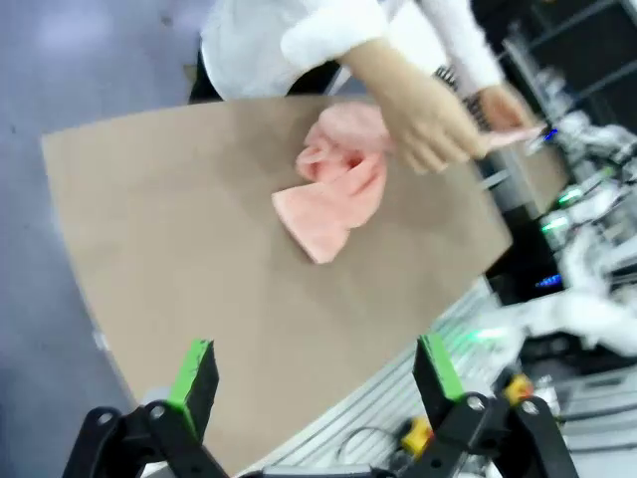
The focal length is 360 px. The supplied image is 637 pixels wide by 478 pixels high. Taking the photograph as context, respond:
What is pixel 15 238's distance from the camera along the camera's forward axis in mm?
1029

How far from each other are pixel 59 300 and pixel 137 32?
4.764 ft

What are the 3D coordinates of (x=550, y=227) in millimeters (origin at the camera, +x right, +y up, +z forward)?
(1336, 99, 1770)

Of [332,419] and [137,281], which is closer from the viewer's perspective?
[137,281]

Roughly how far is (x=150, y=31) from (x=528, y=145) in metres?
2.376

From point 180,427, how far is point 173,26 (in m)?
2.233

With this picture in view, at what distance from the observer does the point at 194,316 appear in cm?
51.0

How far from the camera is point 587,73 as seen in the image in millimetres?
3006

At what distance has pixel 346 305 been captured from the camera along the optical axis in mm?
669

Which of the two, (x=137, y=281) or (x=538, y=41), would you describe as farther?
(x=538, y=41)

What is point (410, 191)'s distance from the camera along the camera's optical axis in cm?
89.4

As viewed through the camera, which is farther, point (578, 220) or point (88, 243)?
point (578, 220)

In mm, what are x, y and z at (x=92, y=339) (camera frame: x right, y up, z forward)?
(-824, -345, 1113)

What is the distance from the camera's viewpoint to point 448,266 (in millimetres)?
884

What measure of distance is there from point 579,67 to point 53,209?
4909 mm

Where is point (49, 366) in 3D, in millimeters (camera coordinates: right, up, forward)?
(-961, -438, 988)

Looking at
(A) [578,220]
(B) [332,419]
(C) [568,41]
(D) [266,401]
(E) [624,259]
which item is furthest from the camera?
(C) [568,41]

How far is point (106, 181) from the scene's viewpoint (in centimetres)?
48.8

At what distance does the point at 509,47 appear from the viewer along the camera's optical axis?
2.907m

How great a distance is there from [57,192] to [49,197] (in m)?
0.984

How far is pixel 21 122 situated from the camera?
3.662 feet

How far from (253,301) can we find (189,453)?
1.606 feet

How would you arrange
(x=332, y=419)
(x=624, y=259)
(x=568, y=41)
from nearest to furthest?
(x=332, y=419) → (x=624, y=259) → (x=568, y=41)
